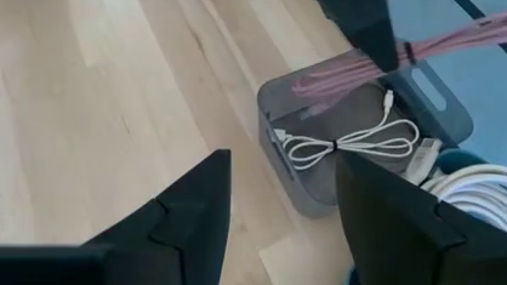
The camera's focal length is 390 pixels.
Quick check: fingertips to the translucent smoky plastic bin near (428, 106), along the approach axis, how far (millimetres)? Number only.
315

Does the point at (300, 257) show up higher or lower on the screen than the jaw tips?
lower

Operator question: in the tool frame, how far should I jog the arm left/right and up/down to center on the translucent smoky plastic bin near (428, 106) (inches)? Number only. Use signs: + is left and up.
-7.5, -4.2

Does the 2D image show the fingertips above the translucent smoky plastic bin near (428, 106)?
no

